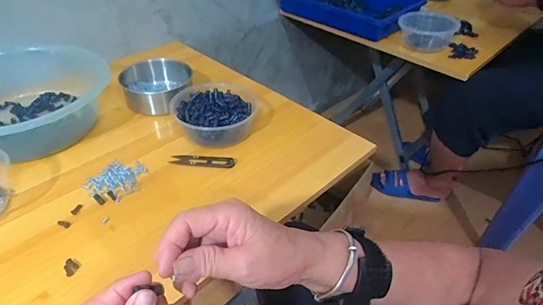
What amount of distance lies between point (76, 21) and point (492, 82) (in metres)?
0.845

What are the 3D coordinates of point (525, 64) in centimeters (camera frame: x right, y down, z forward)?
(48.3, -16.6, 69.7)

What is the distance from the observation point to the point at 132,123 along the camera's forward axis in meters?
0.659

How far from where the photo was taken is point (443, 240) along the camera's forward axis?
1.036m

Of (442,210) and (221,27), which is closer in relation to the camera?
(221,27)

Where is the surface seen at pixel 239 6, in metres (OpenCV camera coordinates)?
(-0.078, -0.360, 0.937)

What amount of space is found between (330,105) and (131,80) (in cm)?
83.5

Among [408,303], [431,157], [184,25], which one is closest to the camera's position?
[408,303]

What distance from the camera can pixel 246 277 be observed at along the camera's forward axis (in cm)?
24.4

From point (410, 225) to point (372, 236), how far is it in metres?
0.147

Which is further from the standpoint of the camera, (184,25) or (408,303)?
(184,25)

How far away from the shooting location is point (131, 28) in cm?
80.2

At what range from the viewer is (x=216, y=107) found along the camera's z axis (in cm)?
61.2

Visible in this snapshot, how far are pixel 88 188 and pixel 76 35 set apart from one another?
366 millimetres

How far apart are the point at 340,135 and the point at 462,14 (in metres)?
0.587

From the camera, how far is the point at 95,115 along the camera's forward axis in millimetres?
654

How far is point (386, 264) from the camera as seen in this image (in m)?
0.299

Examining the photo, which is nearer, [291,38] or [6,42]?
[6,42]

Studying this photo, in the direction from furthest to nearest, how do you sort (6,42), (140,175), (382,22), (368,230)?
1. (368,230)
2. (382,22)
3. (6,42)
4. (140,175)

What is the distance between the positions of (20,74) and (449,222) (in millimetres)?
1087

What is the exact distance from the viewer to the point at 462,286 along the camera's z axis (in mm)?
312

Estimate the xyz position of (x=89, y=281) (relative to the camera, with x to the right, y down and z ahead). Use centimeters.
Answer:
(-20.5, 14.6, 41.4)

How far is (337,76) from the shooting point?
129.0cm
